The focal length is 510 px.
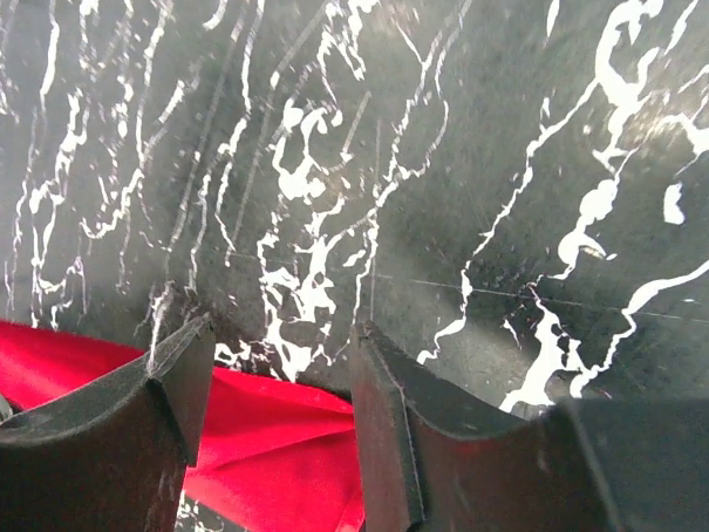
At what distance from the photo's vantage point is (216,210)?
260 millimetres

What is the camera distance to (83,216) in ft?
1.082

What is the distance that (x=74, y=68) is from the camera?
31.2 centimetres

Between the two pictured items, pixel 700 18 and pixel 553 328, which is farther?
pixel 553 328

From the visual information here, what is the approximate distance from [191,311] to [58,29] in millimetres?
211

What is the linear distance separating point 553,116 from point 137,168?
22.7 cm

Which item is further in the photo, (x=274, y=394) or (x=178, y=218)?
(x=178, y=218)

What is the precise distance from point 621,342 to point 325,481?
0.140 metres

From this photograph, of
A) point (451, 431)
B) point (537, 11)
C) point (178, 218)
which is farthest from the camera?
point (178, 218)

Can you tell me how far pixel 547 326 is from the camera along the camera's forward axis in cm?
18.1

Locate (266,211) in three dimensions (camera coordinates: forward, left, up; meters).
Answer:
(0.242, 0.043, 0.026)

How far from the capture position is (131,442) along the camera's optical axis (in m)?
0.074

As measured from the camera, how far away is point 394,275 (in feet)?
0.688

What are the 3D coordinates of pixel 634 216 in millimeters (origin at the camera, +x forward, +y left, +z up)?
(163, -85, 15)

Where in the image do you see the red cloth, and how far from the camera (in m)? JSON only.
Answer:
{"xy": [275, 447], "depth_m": 0.228}

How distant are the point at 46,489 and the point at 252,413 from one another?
189mm

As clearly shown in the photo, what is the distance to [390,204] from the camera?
206mm

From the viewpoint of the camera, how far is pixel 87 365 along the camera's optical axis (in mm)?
242
